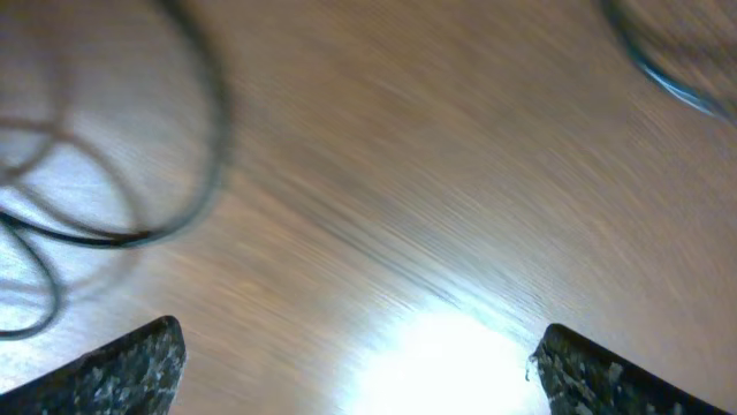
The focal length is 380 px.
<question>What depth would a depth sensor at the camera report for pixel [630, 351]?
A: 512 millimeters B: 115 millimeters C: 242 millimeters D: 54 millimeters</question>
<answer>C</answer>
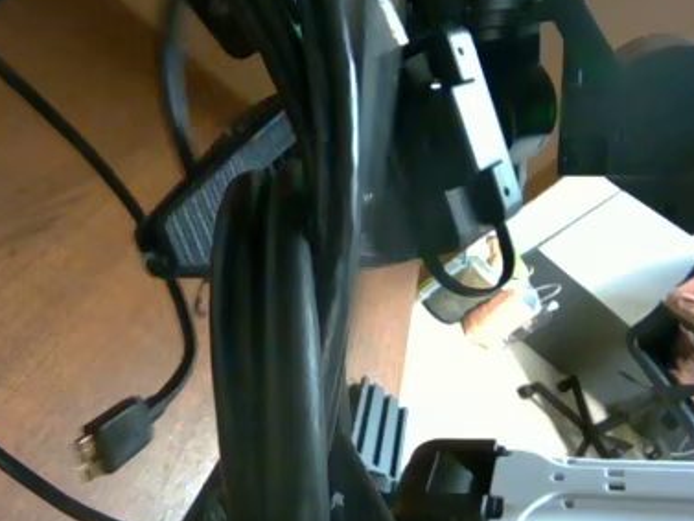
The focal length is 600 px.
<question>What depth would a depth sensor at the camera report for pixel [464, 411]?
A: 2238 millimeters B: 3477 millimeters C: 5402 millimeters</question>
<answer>A</answer>
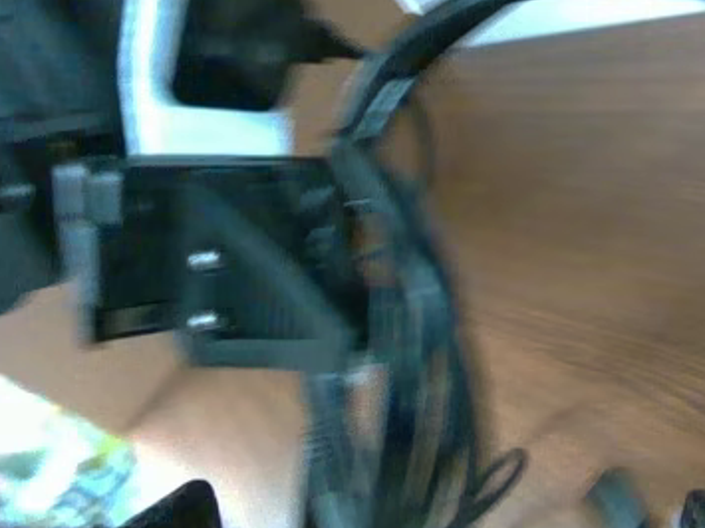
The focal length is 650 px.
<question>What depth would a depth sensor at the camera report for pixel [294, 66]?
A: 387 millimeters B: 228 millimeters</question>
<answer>B</answer>
